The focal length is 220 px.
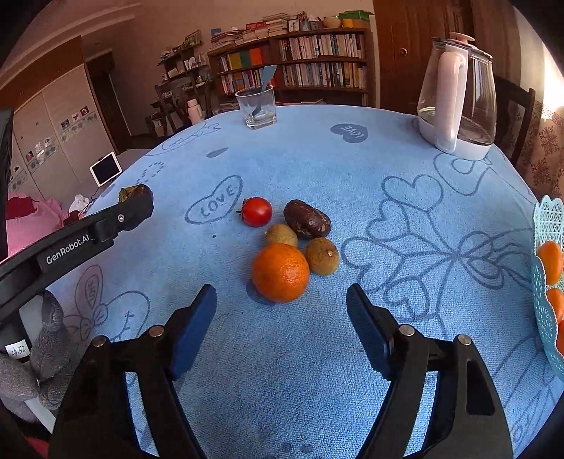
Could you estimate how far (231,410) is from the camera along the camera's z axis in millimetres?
99

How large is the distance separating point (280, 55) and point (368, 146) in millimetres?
1849

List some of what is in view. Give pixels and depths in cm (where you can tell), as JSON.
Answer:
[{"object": "pink handle", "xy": [454, 94]}, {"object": "orange", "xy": [280, 272], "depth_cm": 13.0}, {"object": "spoon", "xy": [268, 75], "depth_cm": 28.9}, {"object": "dark avocado", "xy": [307, 218], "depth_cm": 16.0}, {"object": "turquoise lattice basket", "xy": [545, 225]}, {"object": "red tomato", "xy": [256, 211], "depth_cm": 19.0}]

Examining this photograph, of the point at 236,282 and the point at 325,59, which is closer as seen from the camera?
the point at 236,282

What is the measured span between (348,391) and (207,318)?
9.2 centimetres

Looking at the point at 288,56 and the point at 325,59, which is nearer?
the point at 325,59

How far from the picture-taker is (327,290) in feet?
0.486

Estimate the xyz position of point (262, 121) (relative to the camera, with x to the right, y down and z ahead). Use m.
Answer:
(-0.032, -0.209, 0.378)

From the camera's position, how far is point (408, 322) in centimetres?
11.7

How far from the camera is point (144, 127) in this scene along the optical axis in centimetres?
337.2

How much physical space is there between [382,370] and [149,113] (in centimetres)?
443.4

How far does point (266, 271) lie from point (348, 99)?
1.888 metres

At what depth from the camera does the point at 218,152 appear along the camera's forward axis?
32.1 centimetres

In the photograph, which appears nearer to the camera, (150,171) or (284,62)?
(150,171)

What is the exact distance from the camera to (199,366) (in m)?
0.120

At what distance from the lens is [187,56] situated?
1897 millimetres

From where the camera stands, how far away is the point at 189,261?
0.611 ft

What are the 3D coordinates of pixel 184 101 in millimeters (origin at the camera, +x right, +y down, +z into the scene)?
(-968, -1308, 1758)
